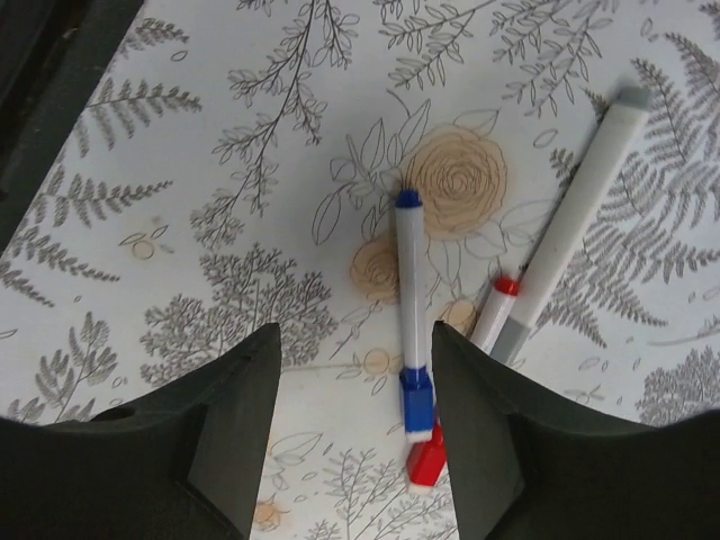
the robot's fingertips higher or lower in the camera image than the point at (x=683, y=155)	lower
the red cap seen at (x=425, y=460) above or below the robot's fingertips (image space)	below
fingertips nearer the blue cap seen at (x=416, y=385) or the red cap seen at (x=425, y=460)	blue cap
